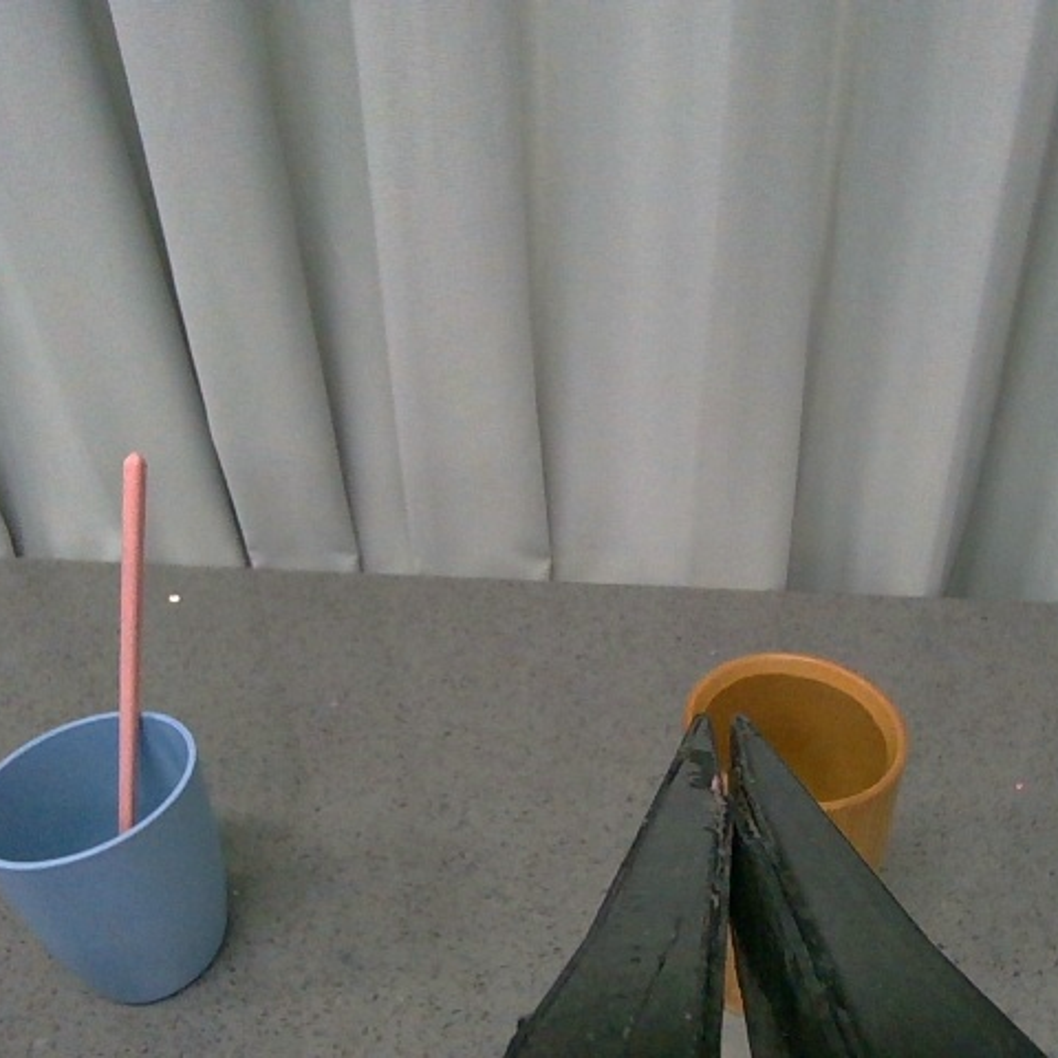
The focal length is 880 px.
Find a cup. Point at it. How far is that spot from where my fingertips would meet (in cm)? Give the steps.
Where the fingertips would meet: at (693, 736), depth: about 10.0 cm
Cup: at (126, 909), depth: about 32.3 cm
Forward = object depth - fingertip depth = 32.3 - 10.0 = 22.3 cm
Right of the fingertips: about -19.3 cm
Down from the fingertips: about 11.5 cm
Total distance = sqrt(forward^2 + right^2 + down^2) = sqrt(22.3^2 + (-19.3)^2 + 11.5^2) = 31.7 cm
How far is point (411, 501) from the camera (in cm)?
60.1
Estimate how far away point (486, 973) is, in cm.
37.3
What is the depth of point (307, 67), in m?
0.49
